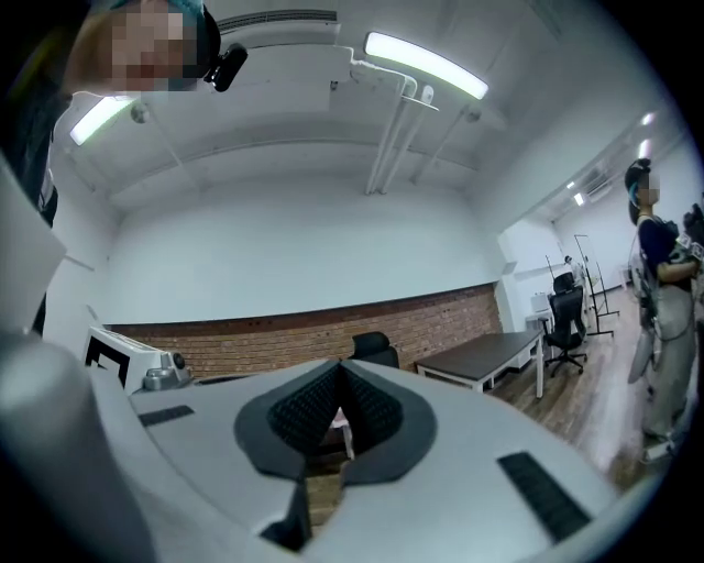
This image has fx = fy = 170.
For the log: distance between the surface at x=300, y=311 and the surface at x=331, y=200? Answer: 123.0 centimeters
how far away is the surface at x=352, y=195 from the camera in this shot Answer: 180.3 centimeters
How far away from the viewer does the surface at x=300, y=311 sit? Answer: 138.5 centimeters
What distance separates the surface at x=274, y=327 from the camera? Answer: 142.5 centimeters
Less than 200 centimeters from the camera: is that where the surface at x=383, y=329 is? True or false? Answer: true
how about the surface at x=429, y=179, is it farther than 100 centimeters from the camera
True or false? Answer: true
